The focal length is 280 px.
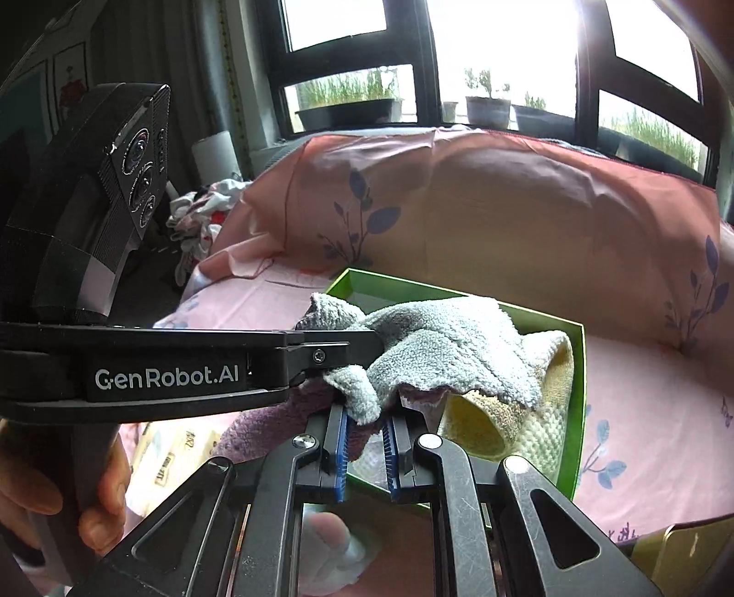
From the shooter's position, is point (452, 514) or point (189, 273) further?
point (189, 273)

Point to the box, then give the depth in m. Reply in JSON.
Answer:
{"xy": [579, 391], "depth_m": 0.179}

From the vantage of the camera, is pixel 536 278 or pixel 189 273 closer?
pixel 536 278

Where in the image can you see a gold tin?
(679, 556)

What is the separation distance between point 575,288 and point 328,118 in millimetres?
1150

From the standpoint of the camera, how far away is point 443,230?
384 millimetres

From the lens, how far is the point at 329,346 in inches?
4.05

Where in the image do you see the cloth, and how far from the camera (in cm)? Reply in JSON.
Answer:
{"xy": [441, 340], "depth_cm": 10.3}

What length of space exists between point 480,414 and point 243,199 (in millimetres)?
539

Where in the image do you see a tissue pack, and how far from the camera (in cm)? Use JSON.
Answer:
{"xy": [175, 455], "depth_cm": 19.3}

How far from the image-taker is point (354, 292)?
1.134ft

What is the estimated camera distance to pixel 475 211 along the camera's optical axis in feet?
1.157

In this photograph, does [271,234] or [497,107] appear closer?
[271,234]

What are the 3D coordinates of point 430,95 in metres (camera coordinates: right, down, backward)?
(0.231, -0.770, -0.759)

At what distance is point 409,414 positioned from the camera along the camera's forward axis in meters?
0.093

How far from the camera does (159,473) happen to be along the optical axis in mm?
176

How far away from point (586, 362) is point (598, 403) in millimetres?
59

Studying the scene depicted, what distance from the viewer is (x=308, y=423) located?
0.288ft

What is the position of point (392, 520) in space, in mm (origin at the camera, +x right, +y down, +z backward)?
(22, 171, -188)

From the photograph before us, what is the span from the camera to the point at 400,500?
64 mm

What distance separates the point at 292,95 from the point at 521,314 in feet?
4.271
